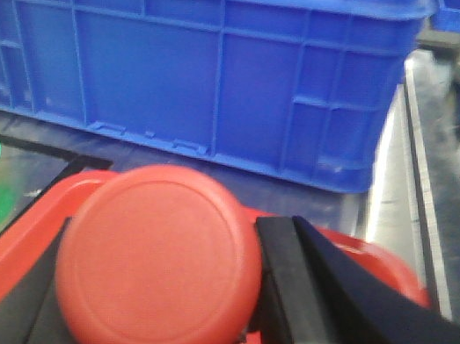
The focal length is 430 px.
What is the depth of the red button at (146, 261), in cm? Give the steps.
Real span ≈ 3.8 cm
Edge pixels: (58, 261), (259, 261)
Span in pixels = 259 - 58 = 201 px
Distance = focal length × real span / span in pixels = 430 × 3.8 / 201 = 8.1 cm
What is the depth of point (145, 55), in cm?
38.9
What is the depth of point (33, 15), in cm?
41.0
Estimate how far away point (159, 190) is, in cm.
8.6
